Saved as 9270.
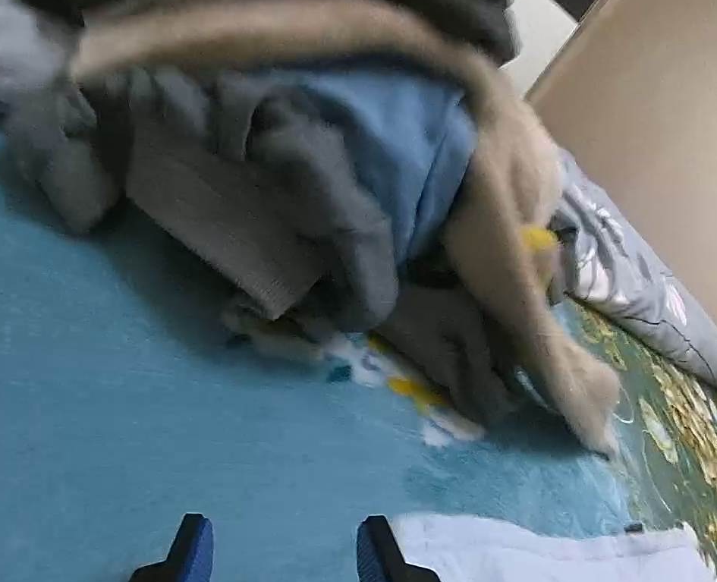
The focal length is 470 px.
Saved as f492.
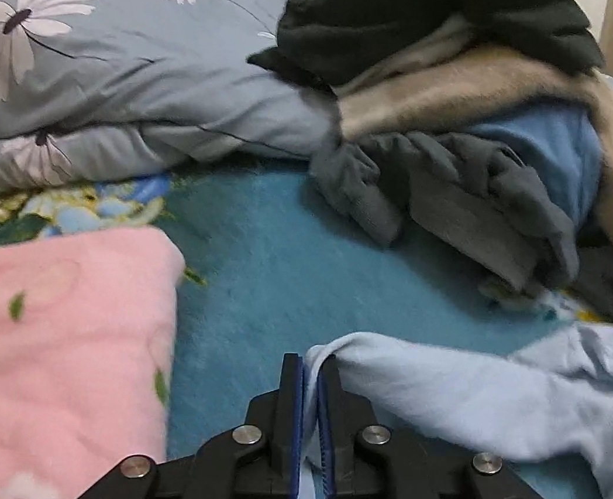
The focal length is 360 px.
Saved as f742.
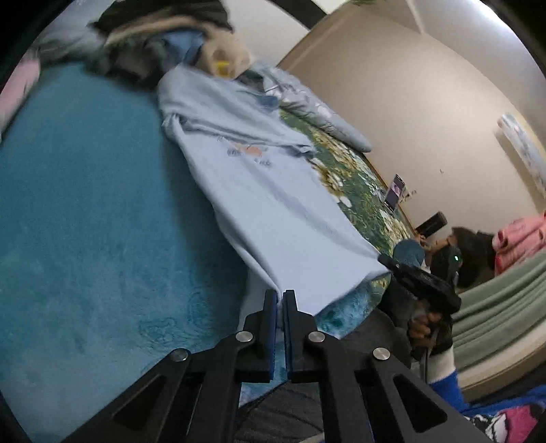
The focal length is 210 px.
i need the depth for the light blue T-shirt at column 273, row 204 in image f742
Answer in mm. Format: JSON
{"result_mm": 274}
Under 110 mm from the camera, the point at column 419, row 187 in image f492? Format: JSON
{"result": false}
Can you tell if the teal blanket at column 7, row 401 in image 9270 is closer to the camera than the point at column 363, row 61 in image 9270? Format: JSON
{"result": true}
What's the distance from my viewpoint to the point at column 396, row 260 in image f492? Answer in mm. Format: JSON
{"result_mm": 274}
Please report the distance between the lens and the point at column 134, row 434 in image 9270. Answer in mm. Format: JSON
{"result_mm": 152}
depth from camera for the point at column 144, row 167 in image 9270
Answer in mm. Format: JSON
{"result_mm": 214}
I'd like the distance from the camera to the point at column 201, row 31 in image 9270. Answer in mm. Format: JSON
{"result_mm": 233}
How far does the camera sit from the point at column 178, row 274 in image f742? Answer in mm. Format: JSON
{"result_mm": 156}
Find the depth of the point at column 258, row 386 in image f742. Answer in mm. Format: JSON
{"result_mm": 153}
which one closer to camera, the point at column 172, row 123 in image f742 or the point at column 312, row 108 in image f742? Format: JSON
{"result": "point at column 172, row 123 in image f742"}
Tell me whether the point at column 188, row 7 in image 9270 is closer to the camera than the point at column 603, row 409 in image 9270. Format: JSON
{"result": true}
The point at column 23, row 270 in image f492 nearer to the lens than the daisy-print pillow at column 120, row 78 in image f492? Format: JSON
{"result": true}
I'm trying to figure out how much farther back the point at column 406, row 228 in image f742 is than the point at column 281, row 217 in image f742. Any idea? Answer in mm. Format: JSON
{"result_mm": 563}
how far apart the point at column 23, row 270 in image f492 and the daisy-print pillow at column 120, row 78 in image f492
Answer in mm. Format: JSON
{"result_mm": 259}
